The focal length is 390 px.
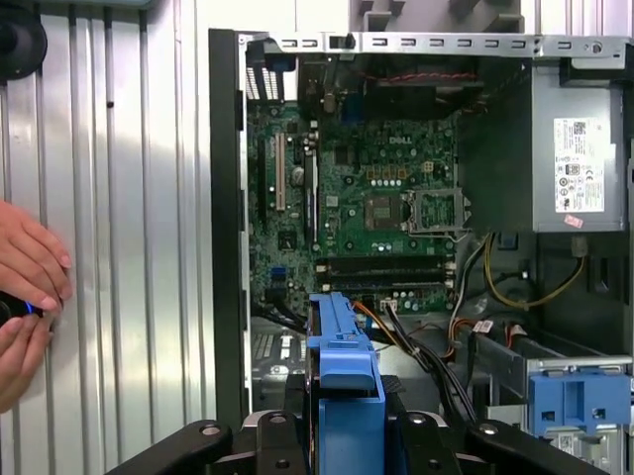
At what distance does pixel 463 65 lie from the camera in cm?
31.4

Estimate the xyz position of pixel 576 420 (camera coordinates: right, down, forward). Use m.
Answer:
(0.214, 0.145, 0.318)

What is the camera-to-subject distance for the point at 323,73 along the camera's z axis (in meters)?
0.353

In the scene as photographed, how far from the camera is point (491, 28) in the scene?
1.471 feet

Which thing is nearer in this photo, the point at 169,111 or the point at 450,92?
the point at 450,92

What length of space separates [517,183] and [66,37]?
1.698 ft

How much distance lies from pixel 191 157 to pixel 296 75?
15.5 centimetres

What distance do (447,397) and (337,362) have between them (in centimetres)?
28.4

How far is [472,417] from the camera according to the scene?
0.365 metres

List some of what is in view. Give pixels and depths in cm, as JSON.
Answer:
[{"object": "blue carrier", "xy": [342, 387], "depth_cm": 13.1}, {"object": "motherboard", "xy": [377, 208], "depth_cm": 45.7}]

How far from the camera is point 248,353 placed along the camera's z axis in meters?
0.304

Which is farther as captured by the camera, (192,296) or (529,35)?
(192,296)

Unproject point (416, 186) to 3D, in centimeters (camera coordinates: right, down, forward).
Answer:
(11.9, -6.7, 46.0)

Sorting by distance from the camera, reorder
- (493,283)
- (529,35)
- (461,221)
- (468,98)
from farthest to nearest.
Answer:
(493,283) → (461,221) → (468,98) → (529,35)

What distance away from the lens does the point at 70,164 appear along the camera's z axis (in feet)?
1.498

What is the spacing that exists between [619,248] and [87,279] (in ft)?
1.783

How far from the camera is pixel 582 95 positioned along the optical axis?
0.321 meters

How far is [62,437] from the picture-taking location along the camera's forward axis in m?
0.461
